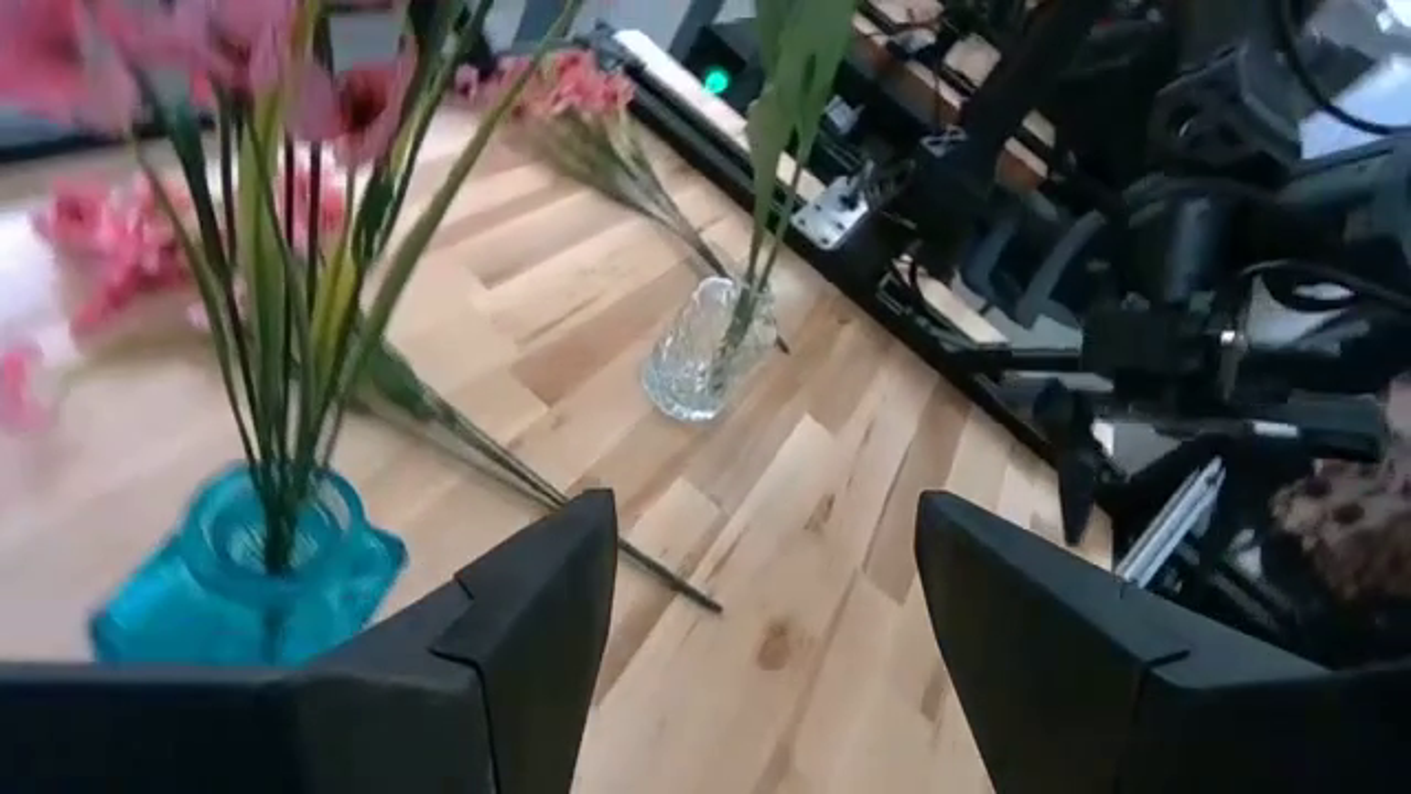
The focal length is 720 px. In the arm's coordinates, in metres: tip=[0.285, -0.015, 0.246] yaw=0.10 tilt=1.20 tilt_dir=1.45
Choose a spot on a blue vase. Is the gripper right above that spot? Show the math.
Blue vase: pixel (203, 609)
Going straight down, the gripper lands: below the image
Offset right in the image ≈ -0.091 m
Offset up in the image ≈ 0.040 m
Image right, in the arm's axes = (cos(yaw), sin(yaw)) = (cos(0.10), sin(0.10)) = (0.995, 0.100)
Image up, in the arm's axes = (-sin(yaw), cos(yaw)) = (-0.100, 0.995)
Move = offset right × image right + offset up × image up = -0.091 × (0.995, 0.100) + 0.040 × (-0.100, 0.995) = (-0.095, 0.031) m
New position = tip + move = (0.285, -0.015) + (-0.095, 0.031) = (0.190, 0.016) m
Length of the move = √((-0.095)² + 0.031²) = 0.100 m
Lined up (within 0.02 m)? 0.100 ≥ 0.02, so no
